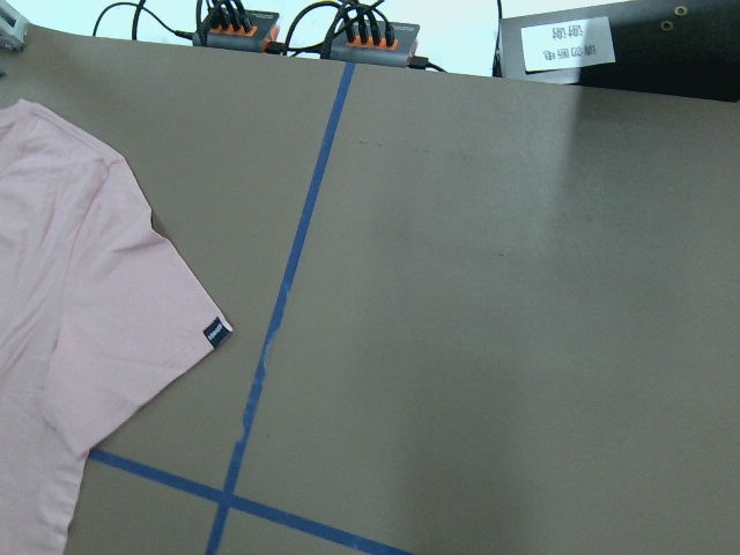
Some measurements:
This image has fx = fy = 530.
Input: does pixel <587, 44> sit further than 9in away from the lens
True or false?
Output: True.
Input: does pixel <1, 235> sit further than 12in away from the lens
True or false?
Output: True.
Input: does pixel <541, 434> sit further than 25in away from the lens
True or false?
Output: False.
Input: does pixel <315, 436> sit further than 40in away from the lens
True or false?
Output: False.
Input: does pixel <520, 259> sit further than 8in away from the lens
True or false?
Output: True.
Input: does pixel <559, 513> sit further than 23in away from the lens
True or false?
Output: False.
